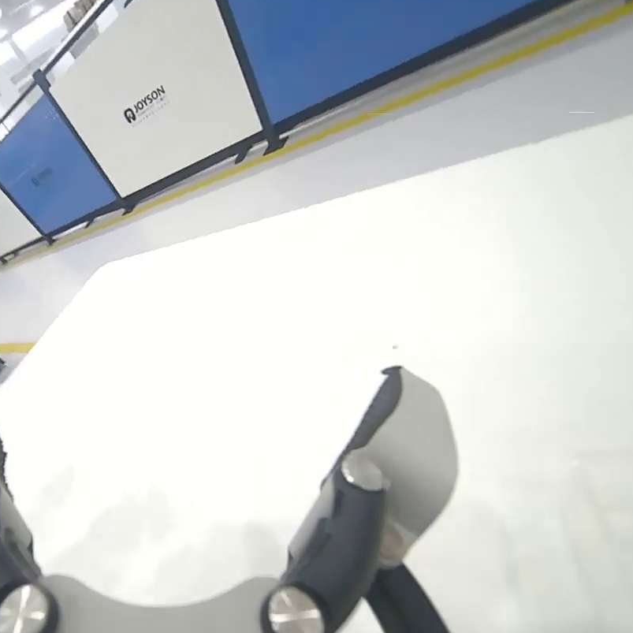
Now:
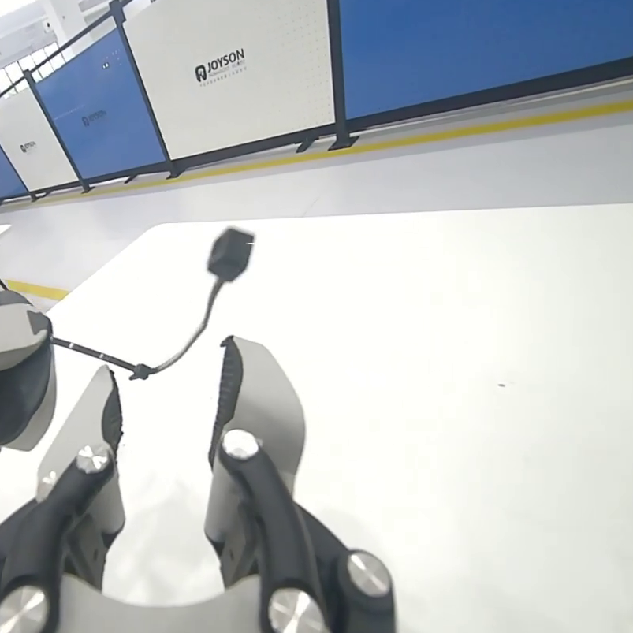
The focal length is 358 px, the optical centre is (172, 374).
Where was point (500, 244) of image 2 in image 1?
[384, 215]
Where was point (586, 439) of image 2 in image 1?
[468, 375]
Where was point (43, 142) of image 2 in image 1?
[1, 209]
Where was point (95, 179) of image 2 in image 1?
[57, 231]
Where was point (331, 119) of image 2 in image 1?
[258, 127]
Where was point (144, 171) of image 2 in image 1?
[100, 213]
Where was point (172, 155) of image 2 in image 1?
[122, 193]
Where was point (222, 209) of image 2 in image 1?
[177, 231]
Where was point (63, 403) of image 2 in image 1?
[34, 451]
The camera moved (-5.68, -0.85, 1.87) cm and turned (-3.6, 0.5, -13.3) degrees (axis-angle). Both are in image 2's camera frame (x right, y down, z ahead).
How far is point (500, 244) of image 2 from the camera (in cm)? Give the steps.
In image 1: (384, 215)
Lens distortion: small
With the camera's turn undone = (384, 215) rotated by (3.6, -0.5, 13.3) degrees = (419, 243)
Disparity in x = 419 - 500 = -81 px
Pixels from centre = 419 - 172 = 247 px
Depth = (focal length * move right - pixels from centre * move ahead) / disparity = (358 * (-5.68) - 247 * 1.87) / (-81) = (-2033.44 - 461.89) / (-81) = -2495.33 / (-81) = 30.8 cm
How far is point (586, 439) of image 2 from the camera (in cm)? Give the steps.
In image 1: (468, 375)
Lens distortion: small
With the camera's turn undone = (468, 375) rotated by (3.6, -0.5, 13.3) degrees = (456, 420)
Disparity in x = 456 - 586 = -130 px
Pixels from centre = 456 - 172 = 284 px
Depth = (focal length * move right - pixels from centre * move ahead) / disparity = (358 * (-5.68) - 284 * 1.87) / (-130) = (-2033.44 - 531.08) / (-130) = -2564.52 / (-130) = 19.7 cm
